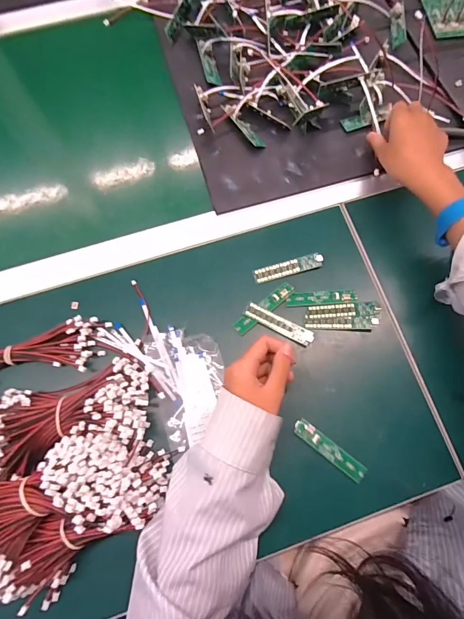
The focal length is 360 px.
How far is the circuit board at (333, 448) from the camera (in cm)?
37.3
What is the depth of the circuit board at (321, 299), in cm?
41.8
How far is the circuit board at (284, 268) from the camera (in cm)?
42.6
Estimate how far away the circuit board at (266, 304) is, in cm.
41.3
